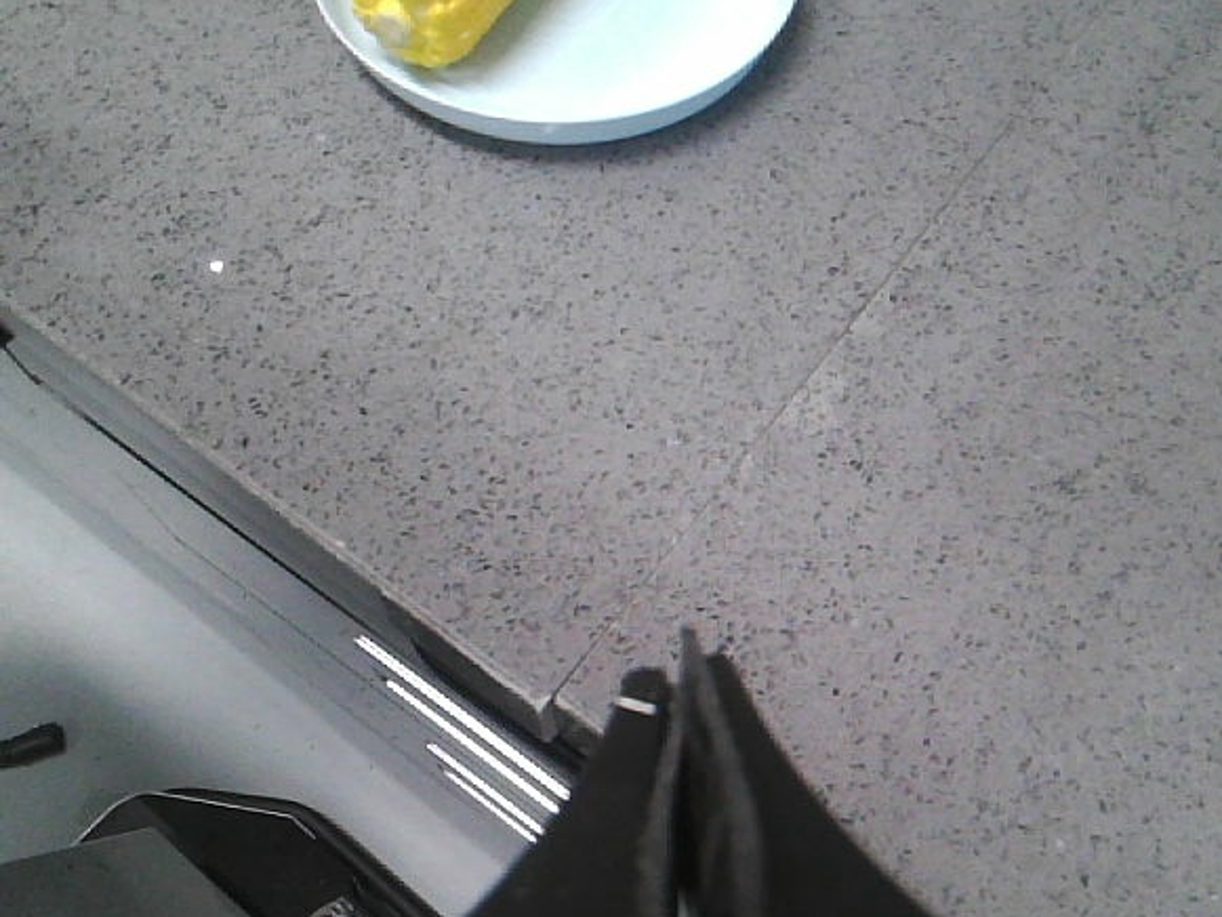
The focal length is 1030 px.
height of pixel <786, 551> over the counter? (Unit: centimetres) 0.0 cm
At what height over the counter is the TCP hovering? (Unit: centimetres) 16.1 cm
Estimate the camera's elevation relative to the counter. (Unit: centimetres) 27.8 cm
